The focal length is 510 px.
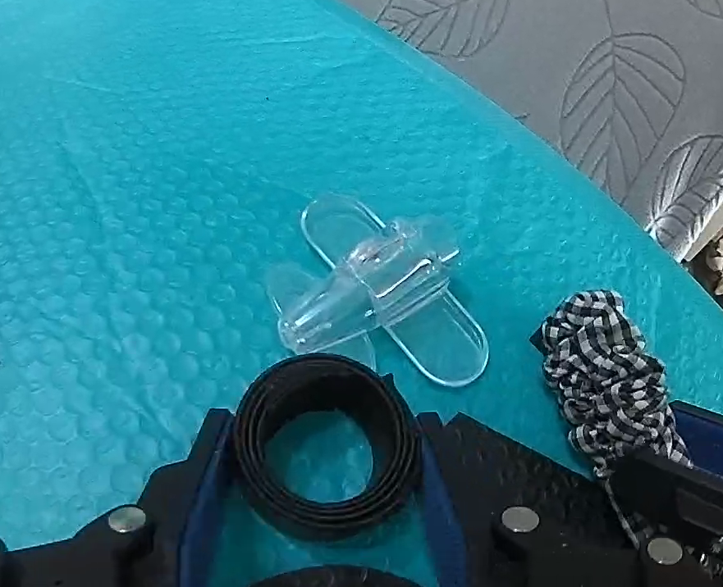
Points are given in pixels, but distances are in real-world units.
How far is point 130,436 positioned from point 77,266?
0.194ft

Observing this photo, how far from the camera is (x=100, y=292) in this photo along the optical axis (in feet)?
0.45

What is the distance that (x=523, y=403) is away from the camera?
0.15m

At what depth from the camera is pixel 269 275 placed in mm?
153

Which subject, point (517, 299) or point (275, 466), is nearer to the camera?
point (275, 466)

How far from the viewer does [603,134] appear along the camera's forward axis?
12.07 inches

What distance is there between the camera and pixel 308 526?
0.340 ft

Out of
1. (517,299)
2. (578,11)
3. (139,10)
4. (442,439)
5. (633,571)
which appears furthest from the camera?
(578,11)

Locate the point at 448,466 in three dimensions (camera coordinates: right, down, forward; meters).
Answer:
(0.018, 0.035, 0.097)

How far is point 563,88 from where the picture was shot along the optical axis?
311 mm

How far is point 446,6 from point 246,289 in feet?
0.98

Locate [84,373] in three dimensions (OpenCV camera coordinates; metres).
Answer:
(-0.076, 0.022, 0.123)

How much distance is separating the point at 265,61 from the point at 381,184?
0.294ft

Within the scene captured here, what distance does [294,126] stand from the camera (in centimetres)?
19.2

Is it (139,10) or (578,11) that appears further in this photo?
(578,11)

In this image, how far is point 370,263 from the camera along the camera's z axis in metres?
0.14

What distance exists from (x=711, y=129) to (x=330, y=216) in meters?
0.27

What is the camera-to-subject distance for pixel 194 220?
0.16 metres

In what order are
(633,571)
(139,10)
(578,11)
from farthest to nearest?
(578,11) → (139,10) → (633,571)

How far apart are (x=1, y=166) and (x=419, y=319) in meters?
0.17

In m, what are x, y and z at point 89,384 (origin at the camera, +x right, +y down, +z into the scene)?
(-0.073, 0.025, 0.121)

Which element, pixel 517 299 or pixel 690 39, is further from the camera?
pixel 690 39

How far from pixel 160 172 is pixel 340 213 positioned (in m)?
0.07
